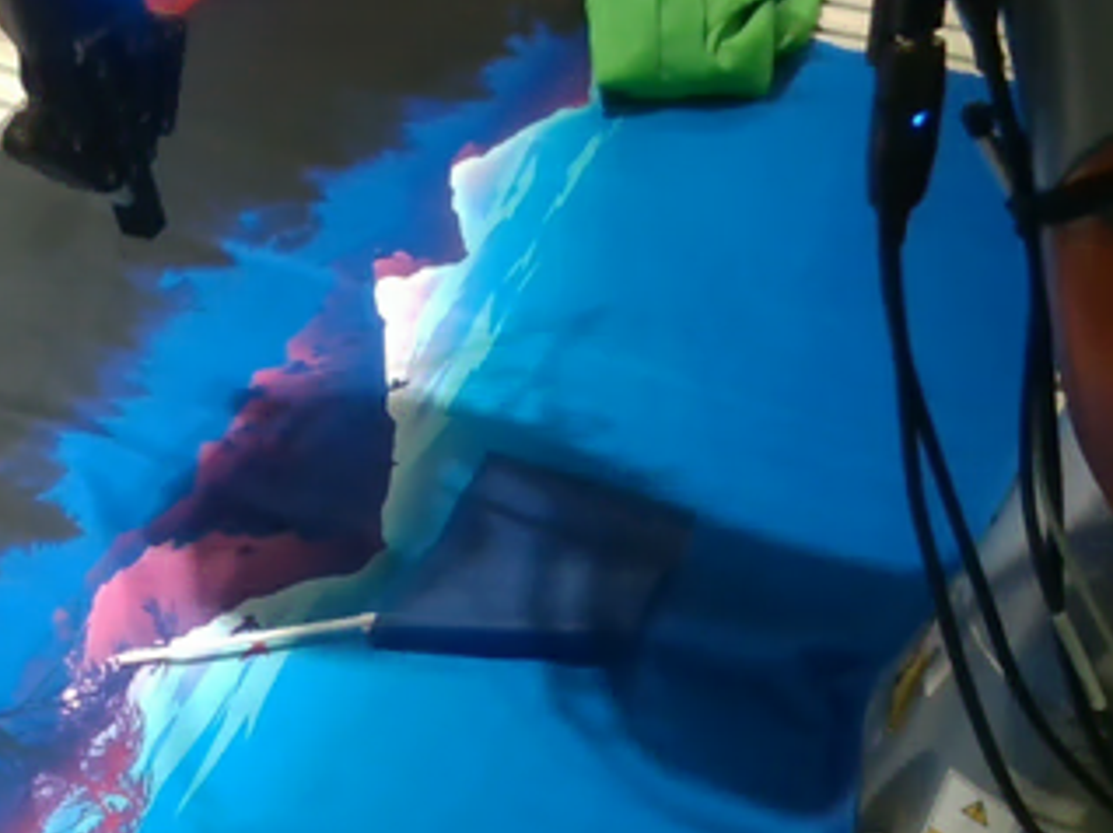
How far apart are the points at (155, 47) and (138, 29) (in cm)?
2.6
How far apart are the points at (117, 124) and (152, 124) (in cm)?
3.5
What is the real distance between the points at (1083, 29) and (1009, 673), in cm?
29.4
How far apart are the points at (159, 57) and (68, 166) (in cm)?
9.0
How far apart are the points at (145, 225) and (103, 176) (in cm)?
4.9
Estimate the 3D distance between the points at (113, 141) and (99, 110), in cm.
1.8
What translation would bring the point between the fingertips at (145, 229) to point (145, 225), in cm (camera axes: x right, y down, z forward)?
0.2, 0.1, -1.6
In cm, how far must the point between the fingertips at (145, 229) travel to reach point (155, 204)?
1.8
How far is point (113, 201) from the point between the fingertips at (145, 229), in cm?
3.0
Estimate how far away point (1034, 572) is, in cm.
67.8
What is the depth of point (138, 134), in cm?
79.8
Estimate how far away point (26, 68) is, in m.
0.740
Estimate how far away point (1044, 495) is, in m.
0.684
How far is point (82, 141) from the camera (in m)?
0.788
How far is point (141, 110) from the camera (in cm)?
78.5
